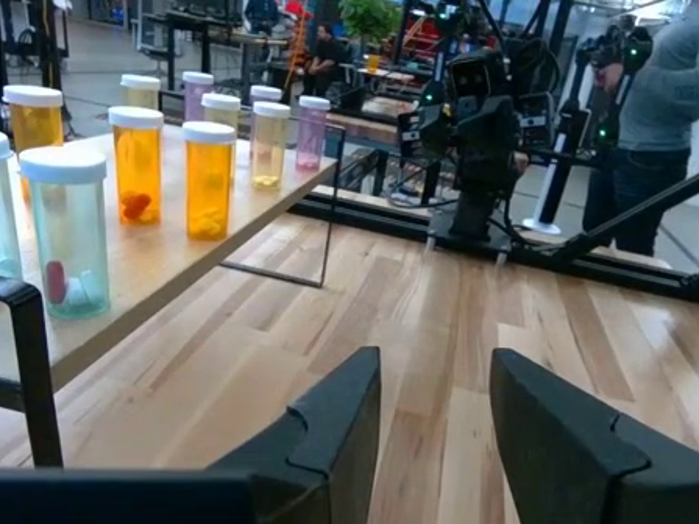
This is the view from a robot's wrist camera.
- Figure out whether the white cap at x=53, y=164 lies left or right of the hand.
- left
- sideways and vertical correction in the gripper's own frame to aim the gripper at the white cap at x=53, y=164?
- left: 4.9 in, up: 1.4 in
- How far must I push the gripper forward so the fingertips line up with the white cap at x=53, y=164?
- 2.8 in
